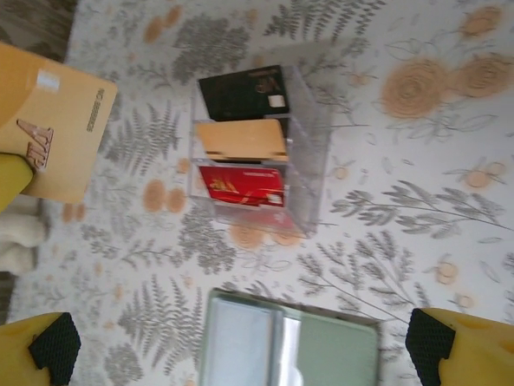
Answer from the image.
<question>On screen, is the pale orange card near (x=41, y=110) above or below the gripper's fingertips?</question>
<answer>Above.</answer>
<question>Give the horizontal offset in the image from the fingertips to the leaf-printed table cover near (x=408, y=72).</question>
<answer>12.5 centimeters to the right.</answer>
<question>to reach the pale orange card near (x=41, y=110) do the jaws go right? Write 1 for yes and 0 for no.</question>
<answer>0</answer>
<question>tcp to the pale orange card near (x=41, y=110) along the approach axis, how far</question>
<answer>8.9 centimeters.</answer>
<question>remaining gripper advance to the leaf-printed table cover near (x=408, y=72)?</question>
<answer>19.2 centimeters.</answer>
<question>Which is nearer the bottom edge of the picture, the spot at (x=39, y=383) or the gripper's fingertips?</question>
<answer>The spot at (x=39, y=383).</answer>
